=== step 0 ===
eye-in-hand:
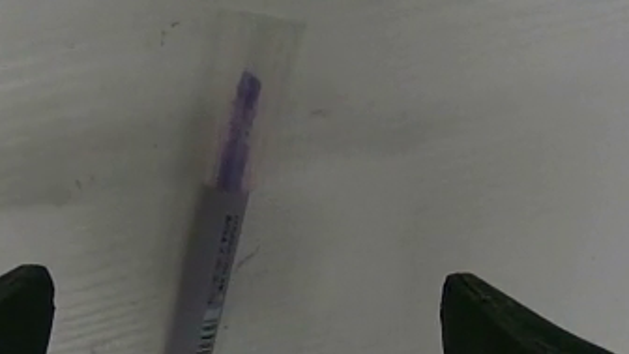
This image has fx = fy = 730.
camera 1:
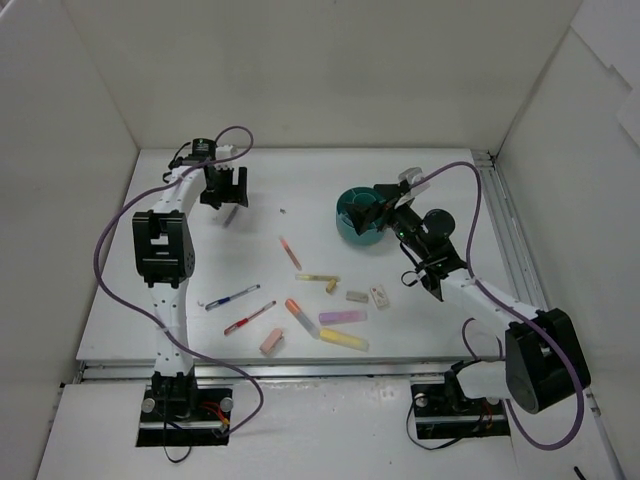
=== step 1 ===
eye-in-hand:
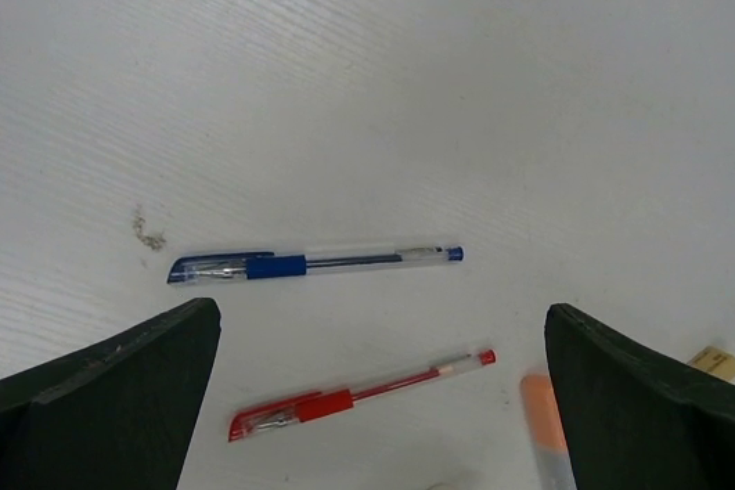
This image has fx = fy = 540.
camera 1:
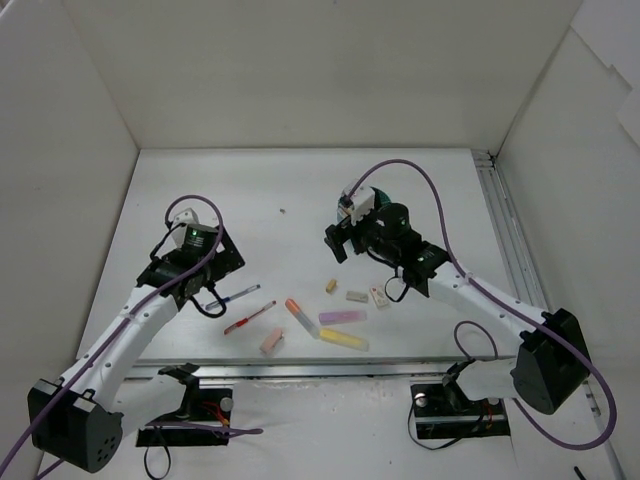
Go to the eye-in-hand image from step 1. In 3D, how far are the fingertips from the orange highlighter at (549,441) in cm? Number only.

21.6

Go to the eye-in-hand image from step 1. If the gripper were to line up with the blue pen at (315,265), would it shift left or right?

left

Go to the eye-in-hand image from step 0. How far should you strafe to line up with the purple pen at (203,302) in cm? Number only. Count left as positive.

+1.0

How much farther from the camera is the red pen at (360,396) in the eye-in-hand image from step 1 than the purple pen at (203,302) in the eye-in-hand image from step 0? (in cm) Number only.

11.6

